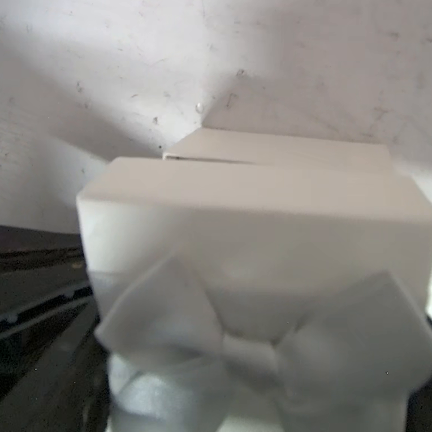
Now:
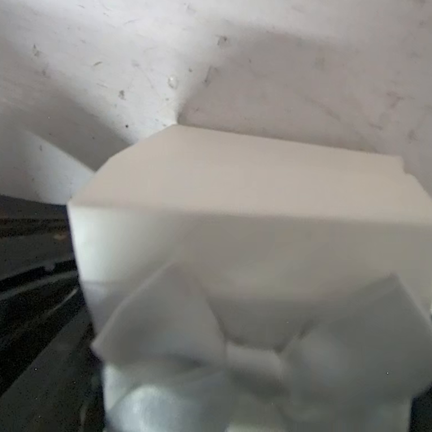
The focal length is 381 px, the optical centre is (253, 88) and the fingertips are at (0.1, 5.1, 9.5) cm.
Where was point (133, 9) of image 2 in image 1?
[164, 50]
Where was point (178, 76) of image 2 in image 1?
[203, 102]
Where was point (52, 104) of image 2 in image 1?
[93, 132]
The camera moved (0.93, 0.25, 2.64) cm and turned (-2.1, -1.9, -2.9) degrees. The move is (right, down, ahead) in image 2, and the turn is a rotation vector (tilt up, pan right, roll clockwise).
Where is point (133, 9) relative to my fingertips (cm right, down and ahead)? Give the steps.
In image 1: (164, 50)
Lens distortion: small
Without the rotation = (164, 50) rotated by (2.1, 1.9, 2.9) degrees = (179, 32)
Shift in x = 179 - 133 = 46 px
Pixels from centre = 179 - 253 = -74 px
Depth = (focal length × move right - pixels from centre × move ahead) / shift = (381 × 0.93 - (-74) × 2.64) / 46 = (354.33 - (-195.36)) / 46 = 549.69 / 46 = 11.9 cm
Right of the camera ≈ -3.7 cm
Down from the camera ≈ -2.3 cm
From the fingertips = (right, down, depth) - fingertips = (-3.7, -2.3, 11.9) - (0.1, 5.1, 9.5) = (-3.8, -7.4, 2.4) cm
Between the fingers? no
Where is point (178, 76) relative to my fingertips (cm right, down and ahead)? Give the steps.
In image 1: (203, 102)
Lens distortion: small
Without the rotation = (203, 102) rotated by (2.1, 1.9, 2.9) degrees = (216, 86)
Shift in x = 216 - 178 = 38 px
Pixels from centre = 216 - 253 = -37 px
Depth = (focal length × move right - pixels from centre × move ahead) / shift = (381 × 0.93 - (-37) × 2.64) / 38 = (354.33 - (-97.68)) / 38 = 452.01 / 38 = 11.9 cm
Right of the camera = (x - centre x) × depth / focal length = (178 - 253) × 11.9 / 381 = -2.3 cm
Down from the camera = (y - centre y) × depth / focal length = (76 - 88) × 11.9 / 381 = -0.4 cm
From the fingertips = (right, down, depth) - fingertips = (-2.3, -0.4, 11.9) - (0.1, 5.1, 9.5) = (-2.4, -5.5, 2.4) cm
Between the fingers? no
